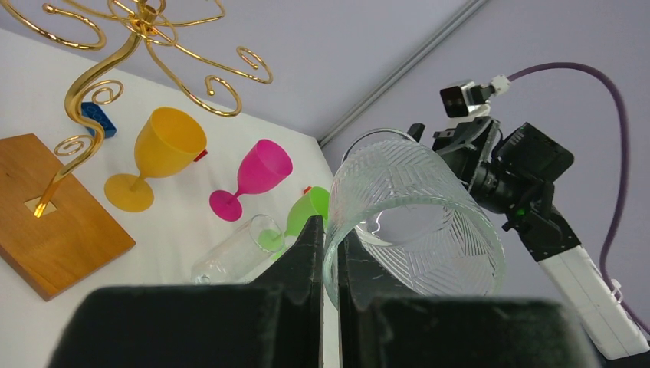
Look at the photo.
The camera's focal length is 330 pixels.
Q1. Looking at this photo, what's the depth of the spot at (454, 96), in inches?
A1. Around 16.3 inches.

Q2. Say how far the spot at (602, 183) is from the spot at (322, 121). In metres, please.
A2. approx 0.772 metres

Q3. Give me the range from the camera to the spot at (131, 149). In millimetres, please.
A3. It's roughly 589 millimetres from the lens.

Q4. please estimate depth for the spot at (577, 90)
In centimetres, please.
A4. The camera is 75.0 centimetres from the spot at (577, 90).

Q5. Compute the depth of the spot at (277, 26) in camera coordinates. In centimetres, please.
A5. The spot at (277, 26) sits about 76.0 centimetres away.

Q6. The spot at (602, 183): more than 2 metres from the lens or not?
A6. no

